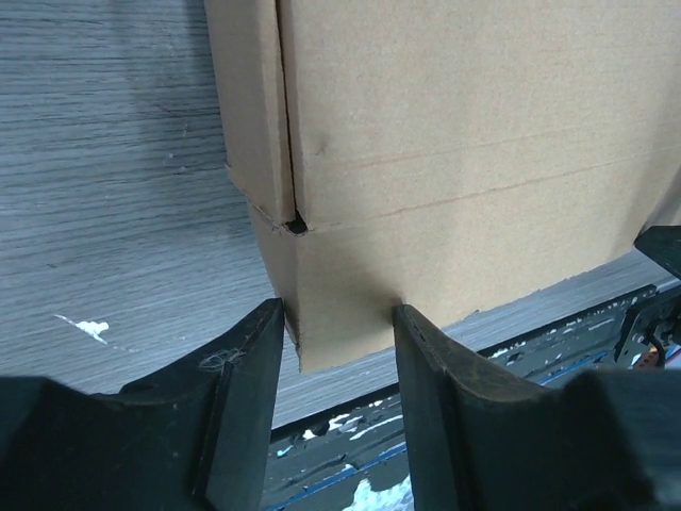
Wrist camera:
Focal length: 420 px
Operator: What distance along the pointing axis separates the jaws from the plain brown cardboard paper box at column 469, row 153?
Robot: In the pointing direction, the distance still to close between the jaws and the plain brown cardboard paper box at column 469, row 153 is 2.3 cm.
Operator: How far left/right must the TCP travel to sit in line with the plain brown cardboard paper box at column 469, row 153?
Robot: The horizontal offset in the image from the tool tip to the plain brown cardboard paper box at column 469, row 153 is 4.1 cm right.
